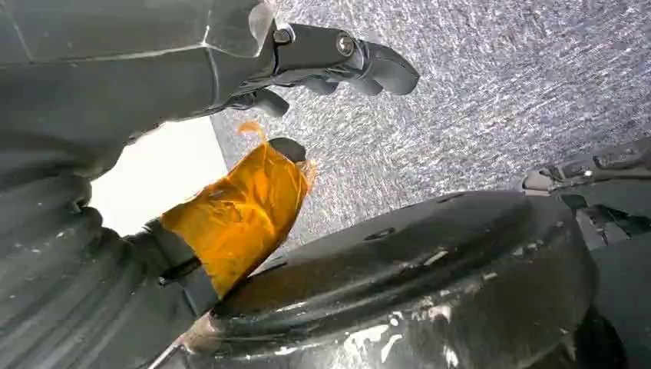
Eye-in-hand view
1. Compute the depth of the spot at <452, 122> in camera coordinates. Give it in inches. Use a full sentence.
From where the picture was taken, the spot at <452, 122> is about 12.5 inches away.
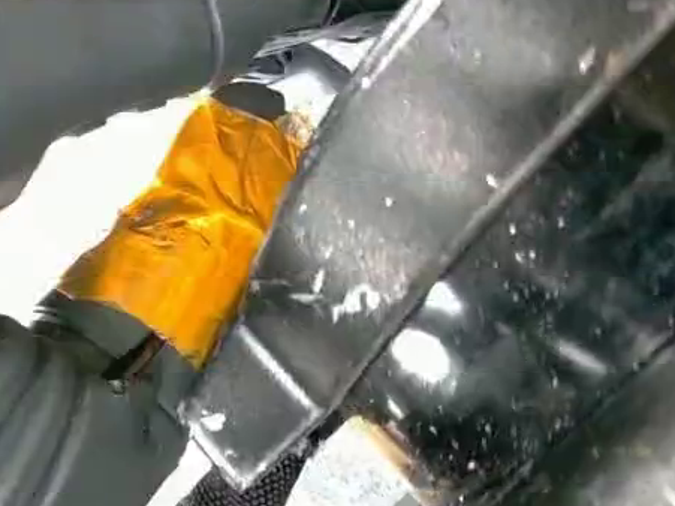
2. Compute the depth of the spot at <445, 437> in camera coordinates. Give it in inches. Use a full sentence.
From where the picture was taken, the spot at <445, 437> is about 2.3 inches away.
